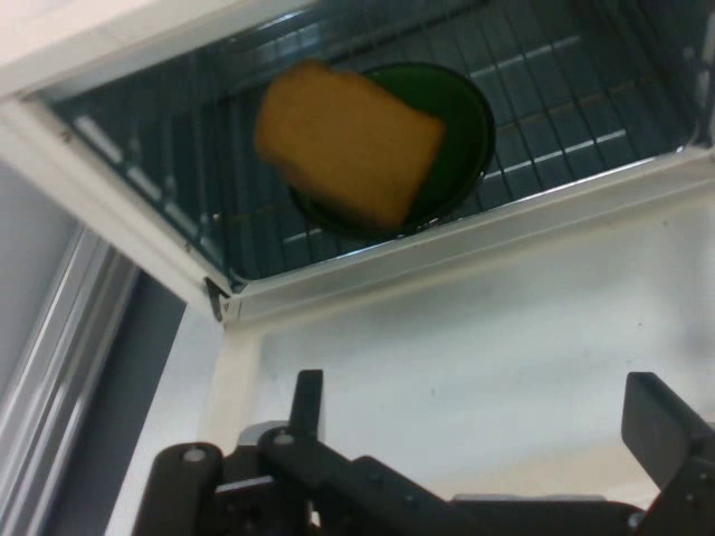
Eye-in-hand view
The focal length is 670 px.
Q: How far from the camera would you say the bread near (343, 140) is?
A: 50.5 centimeters.
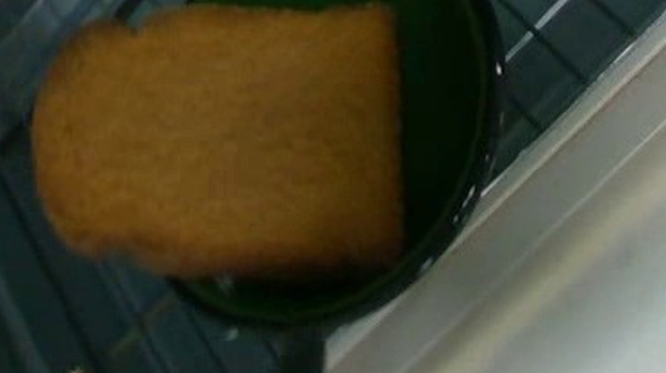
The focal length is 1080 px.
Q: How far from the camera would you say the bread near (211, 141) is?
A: 39.2 centimeters.
